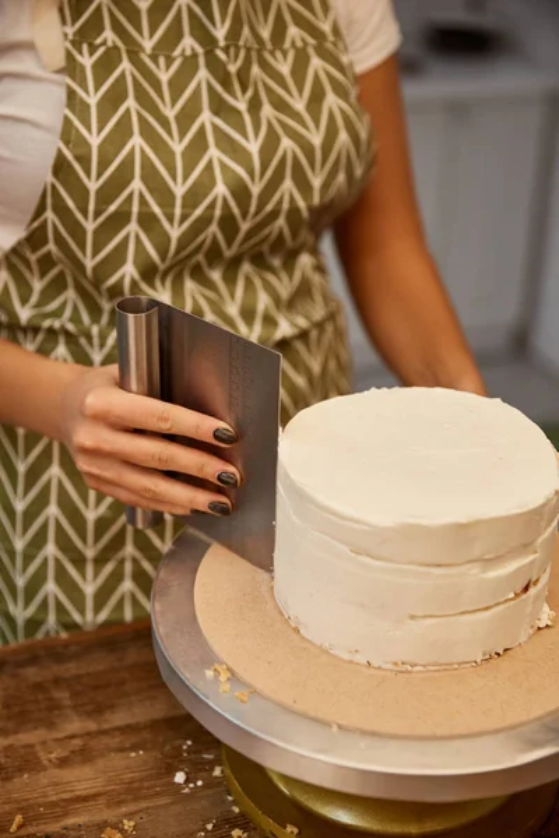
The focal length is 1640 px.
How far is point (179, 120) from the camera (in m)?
1.232
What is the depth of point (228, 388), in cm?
104.5
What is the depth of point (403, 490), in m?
0.990
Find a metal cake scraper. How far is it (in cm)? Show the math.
Position in the image: (220, 394)
Opposite edges: (153, 299), (270, 567)
Apparent size = √((270 - 153)² + (567 - 299)²) = 292 px
Actual size ≈ 18.8 cm
Depth = focal length · actual size / apparent size = 1640 · 18.8 / 292 = 105.6 cm
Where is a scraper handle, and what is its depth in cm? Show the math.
Position in the image: (139, 368)
Opposite edges: (136, 298), (144, 527)
Apparent size = √((144 - 136)² + (527 - 298)²) = 229 px
Actual size ≈ 14.7 cm
Depth = focal length · actual size / apparent size = 1640 · 14.7 / 229 = 105.3 cm
